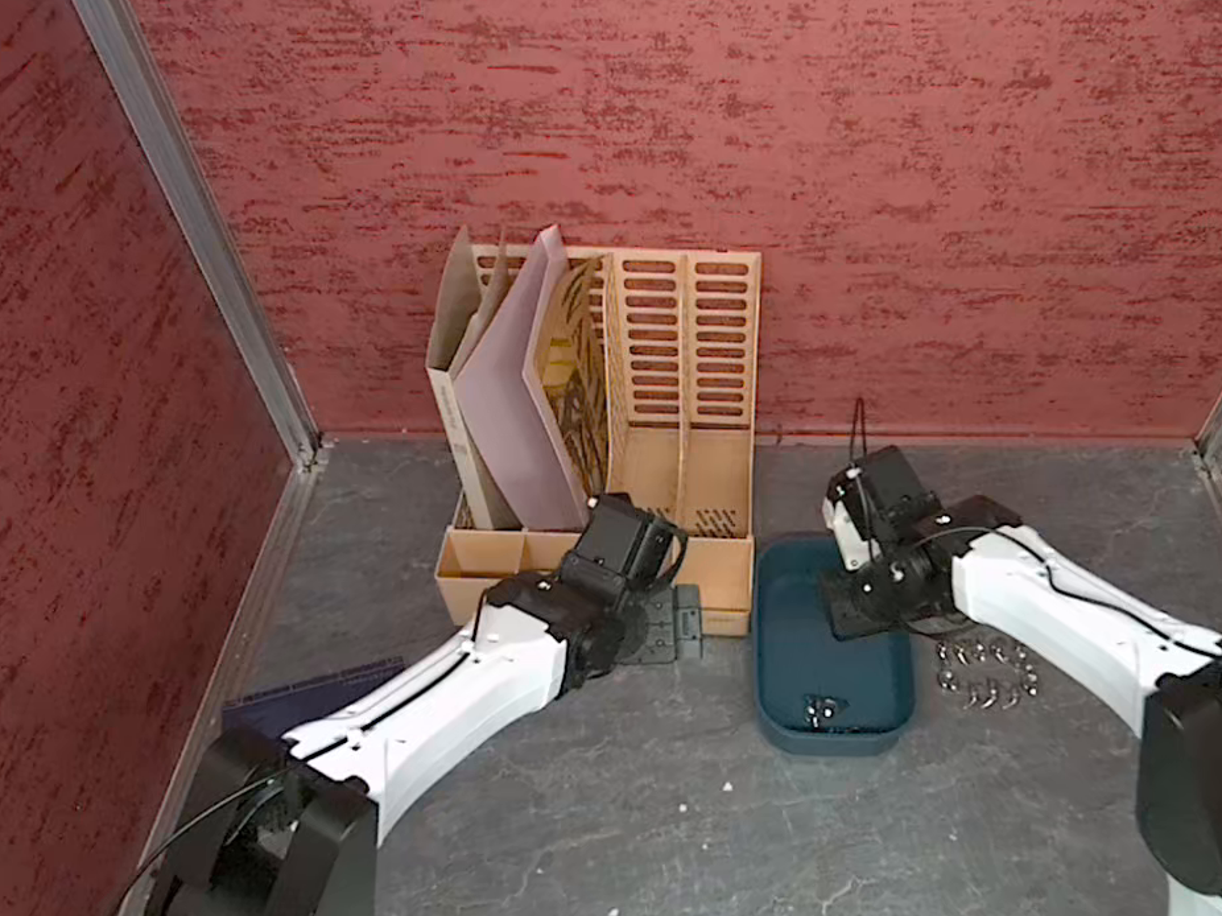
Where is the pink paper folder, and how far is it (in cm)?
(529, 461), 102.4 cm
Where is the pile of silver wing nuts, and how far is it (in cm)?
(818, 710), 97.8 cm
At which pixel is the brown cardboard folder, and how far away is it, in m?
(465, 294), 0.985 m
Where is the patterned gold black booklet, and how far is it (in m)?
(574, 374), 1.022 m
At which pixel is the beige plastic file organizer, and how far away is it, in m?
(647, 364), 1.174 m
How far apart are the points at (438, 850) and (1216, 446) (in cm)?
106.2
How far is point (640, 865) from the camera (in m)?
0.891
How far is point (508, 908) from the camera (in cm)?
86.6
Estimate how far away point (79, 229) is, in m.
0.834
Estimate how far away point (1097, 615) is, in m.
0.584
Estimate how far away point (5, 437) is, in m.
0.751
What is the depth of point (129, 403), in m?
0.912
